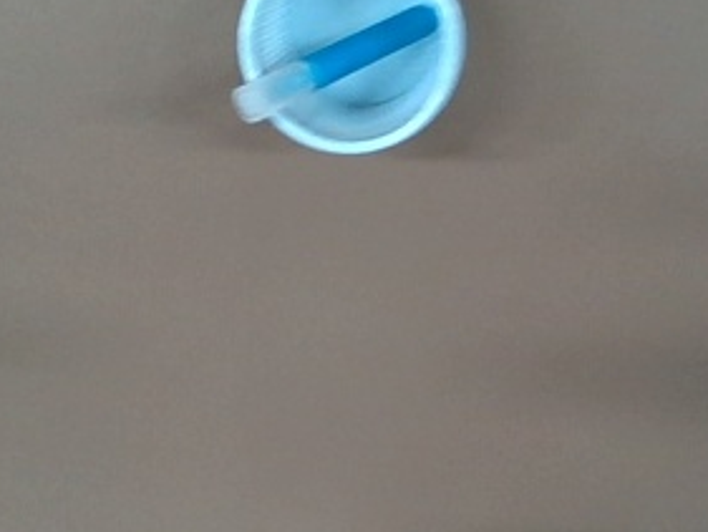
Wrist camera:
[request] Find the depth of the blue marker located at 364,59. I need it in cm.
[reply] The blue marker located at 364,59 lies at roughly 44.2 cm from the camera.
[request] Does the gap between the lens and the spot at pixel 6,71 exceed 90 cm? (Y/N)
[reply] N
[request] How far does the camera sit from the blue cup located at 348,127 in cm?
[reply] Measured from the camera, the blue cup located at 348,127 is 44.3 cm away.
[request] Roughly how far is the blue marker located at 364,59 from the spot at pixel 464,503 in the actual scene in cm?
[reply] Going straight from the blue marker located at 364,59 to the spot at pixel 464,503 covers 27.5 cm.
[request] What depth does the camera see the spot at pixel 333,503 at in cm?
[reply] The range from the camera to the spot at pixel 333,503 is 58.1 cm.
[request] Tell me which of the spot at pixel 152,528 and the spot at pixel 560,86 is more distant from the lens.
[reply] Comparing the spot at pixel 152,528 with the spot at pixel 560,86, the object at greater depth is the spot at pixel 152,528.
